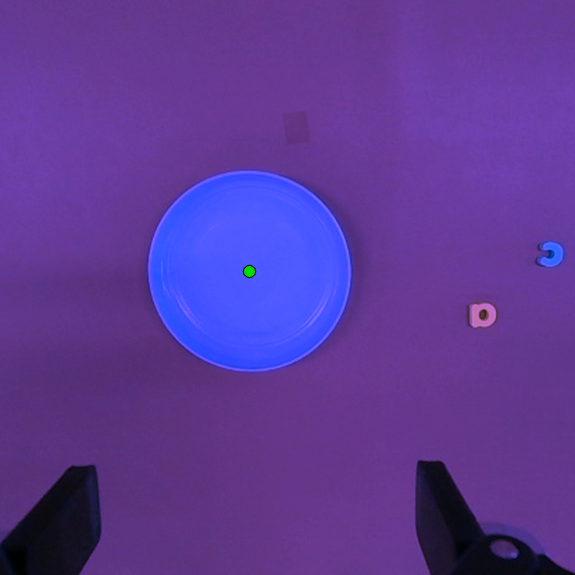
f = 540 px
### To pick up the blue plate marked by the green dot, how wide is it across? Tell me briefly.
I'd say 19.9 cm.

